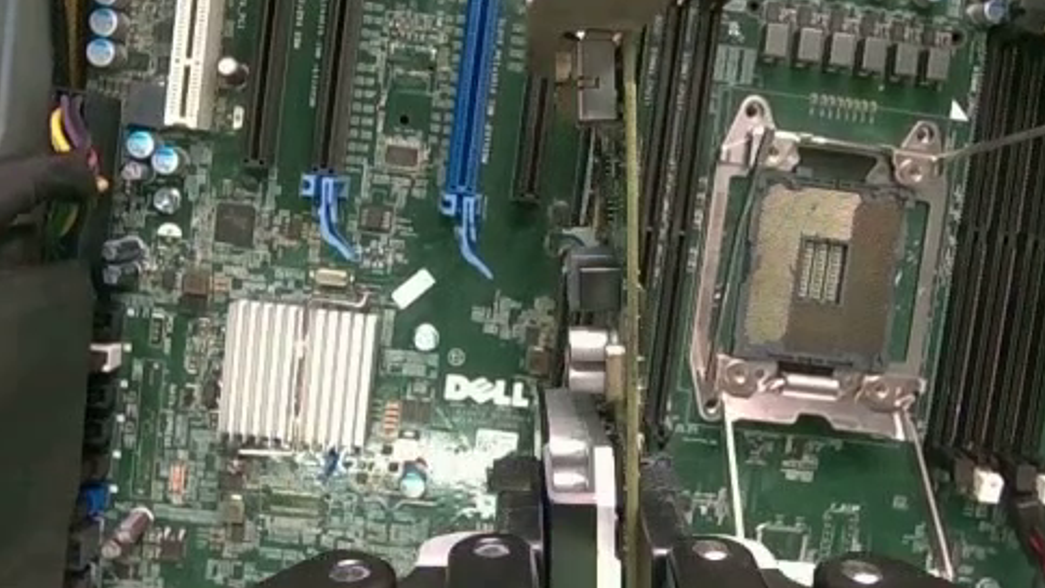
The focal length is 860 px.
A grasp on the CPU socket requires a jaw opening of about 7.5 cm.
